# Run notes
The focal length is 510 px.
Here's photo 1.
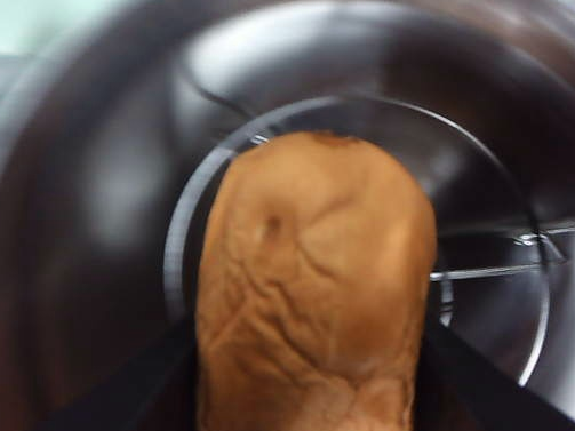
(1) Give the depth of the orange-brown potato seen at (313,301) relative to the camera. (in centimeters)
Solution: About 9.0 cm.
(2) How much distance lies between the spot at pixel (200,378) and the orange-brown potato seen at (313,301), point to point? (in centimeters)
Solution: About 2.5 cm.
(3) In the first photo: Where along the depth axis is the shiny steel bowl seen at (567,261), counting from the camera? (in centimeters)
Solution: About 15.4 cm.
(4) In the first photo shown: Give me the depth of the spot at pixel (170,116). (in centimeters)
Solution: About 14.7 cm.
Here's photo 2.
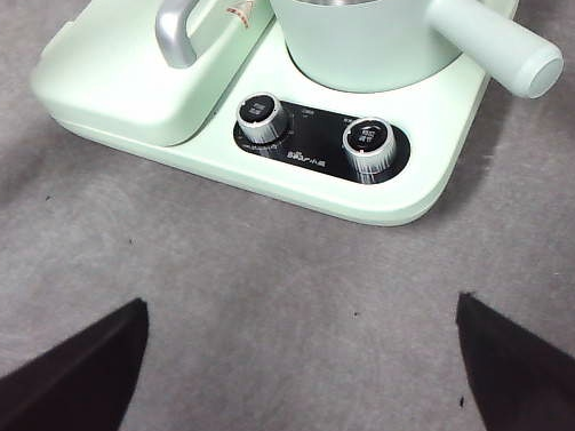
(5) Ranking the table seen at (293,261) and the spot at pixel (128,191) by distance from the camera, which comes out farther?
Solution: The spot at pixel (128,191).
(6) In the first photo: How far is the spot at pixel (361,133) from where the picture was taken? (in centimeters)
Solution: About 15.6 cm.
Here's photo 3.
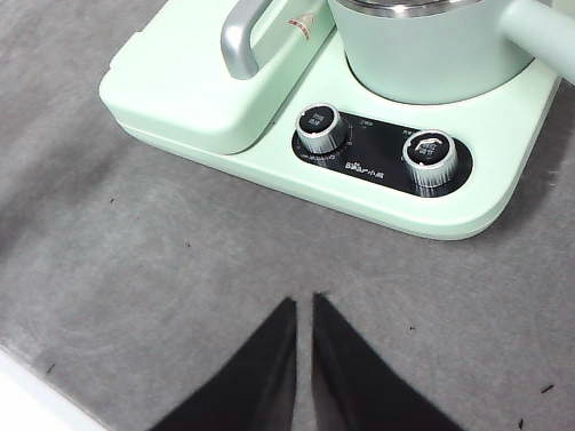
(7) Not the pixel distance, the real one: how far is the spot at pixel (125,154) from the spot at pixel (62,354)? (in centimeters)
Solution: About 20.2 cm.
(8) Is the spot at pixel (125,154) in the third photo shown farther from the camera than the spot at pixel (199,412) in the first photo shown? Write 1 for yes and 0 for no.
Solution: 1
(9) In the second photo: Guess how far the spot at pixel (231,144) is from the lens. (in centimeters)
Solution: About 38.0 cm.
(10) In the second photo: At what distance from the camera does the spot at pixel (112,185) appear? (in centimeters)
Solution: About 46.9 cm.
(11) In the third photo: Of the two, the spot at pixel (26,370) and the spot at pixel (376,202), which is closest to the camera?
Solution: The spot at pixel (376,202).
